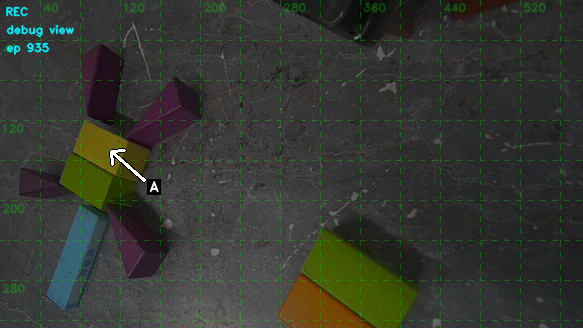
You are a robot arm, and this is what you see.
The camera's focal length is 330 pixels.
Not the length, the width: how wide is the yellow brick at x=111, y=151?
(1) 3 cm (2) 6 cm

1

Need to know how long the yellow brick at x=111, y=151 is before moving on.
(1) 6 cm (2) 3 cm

1

